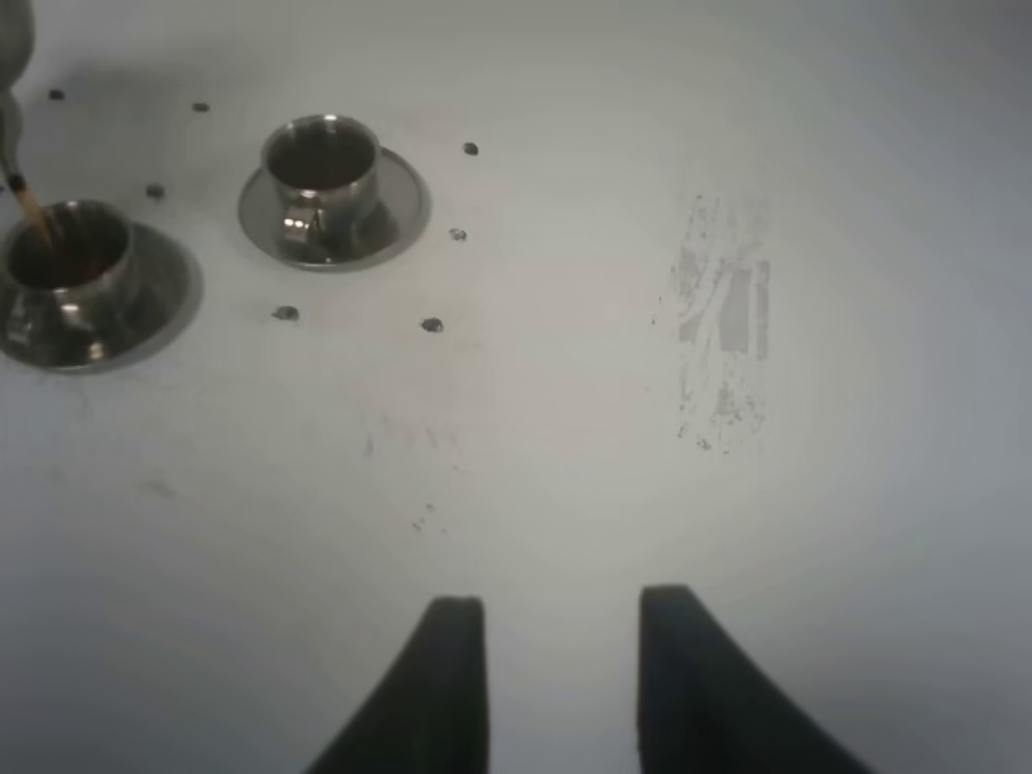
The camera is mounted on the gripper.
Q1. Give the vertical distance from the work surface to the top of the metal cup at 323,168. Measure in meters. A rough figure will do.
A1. Around 0.04 m.

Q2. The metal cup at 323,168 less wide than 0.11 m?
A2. Yes.

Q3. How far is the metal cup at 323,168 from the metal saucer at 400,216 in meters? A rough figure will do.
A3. Around 0.05 m.

